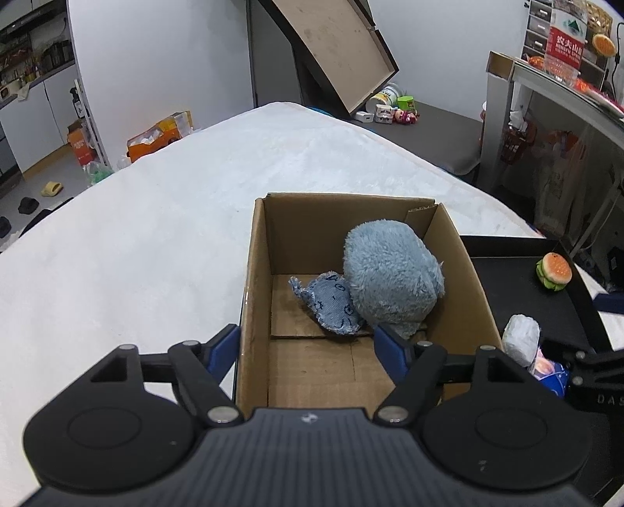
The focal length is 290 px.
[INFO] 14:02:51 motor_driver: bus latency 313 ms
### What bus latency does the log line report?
313 ms

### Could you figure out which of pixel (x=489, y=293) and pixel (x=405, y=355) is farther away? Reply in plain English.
I'd go with pixel (x=489, y=293).

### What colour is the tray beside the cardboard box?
The tray is black.

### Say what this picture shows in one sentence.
It shows black grippers in front of an open box on a covered table, with various household items around the room.

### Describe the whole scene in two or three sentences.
An open cardboard box sits on a table with a white covering, holding a fluffy item and a patterned piece of fabric. To its right is a black tray with a toy burger and a few small things in it. Black gripper parts reach in from the bottom, and a kitchen area shows at the upper left.

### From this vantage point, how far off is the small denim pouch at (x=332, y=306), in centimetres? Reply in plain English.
The small denim pouch at (x=332, y=306) sits about 23.5 cm away.

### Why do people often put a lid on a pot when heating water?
A lid keeps heat in, so the water boils sooner.

